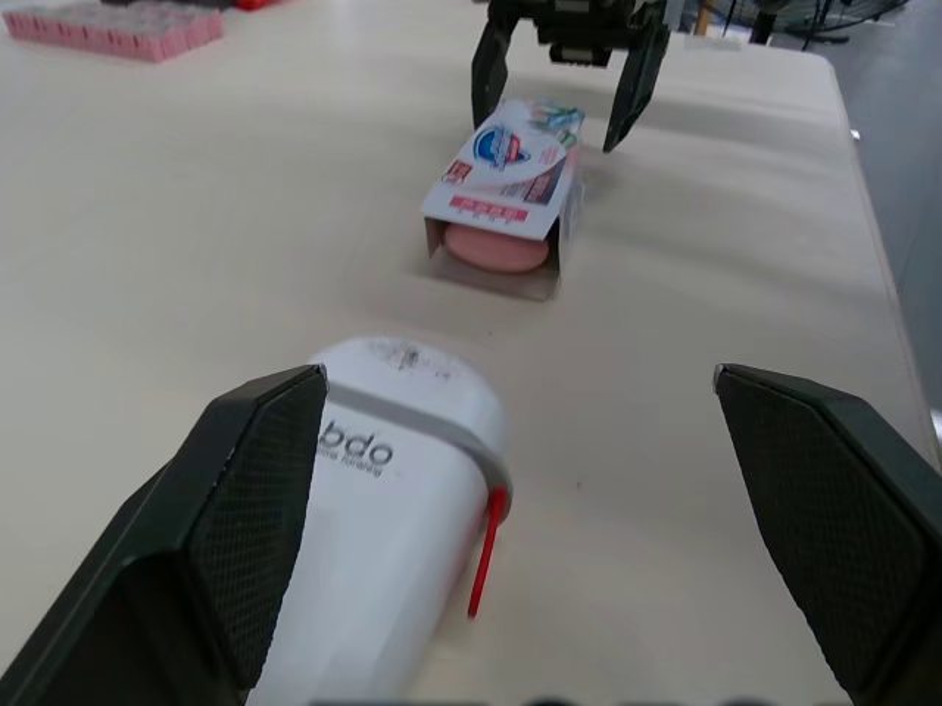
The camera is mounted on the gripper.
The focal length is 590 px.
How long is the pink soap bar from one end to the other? It comes to about 4.3 cm.
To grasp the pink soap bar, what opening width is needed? Best guess: 1.6 cm.
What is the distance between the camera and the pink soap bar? 24.8 cm or so.
